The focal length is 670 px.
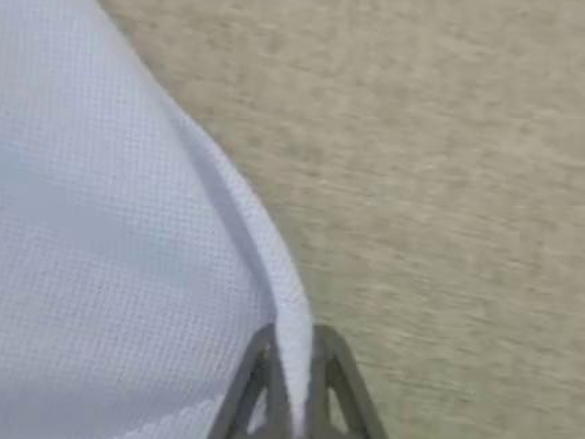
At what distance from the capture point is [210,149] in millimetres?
108

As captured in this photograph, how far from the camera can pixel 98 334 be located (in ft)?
0.334

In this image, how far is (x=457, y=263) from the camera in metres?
0.123

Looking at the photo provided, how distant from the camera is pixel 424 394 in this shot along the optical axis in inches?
4.65

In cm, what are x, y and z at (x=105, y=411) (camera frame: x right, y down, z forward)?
(-2.9, 3.0, 10.2)

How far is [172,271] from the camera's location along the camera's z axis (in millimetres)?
105

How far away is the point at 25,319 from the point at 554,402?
0.094 metres

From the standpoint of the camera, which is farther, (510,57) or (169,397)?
(510,57)

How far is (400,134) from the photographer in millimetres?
125

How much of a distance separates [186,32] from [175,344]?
0.055 m

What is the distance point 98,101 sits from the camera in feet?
0.341

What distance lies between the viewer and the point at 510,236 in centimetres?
12.6

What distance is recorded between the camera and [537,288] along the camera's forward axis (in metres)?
0.126

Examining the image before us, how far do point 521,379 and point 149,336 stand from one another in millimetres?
68

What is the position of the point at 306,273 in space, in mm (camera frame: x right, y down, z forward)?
(2, 10, 117)

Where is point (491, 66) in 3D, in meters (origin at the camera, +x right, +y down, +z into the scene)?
(0.039, -0.030, 0.133)

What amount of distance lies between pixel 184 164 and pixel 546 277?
0.071 meters

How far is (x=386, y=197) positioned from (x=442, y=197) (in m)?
0.011
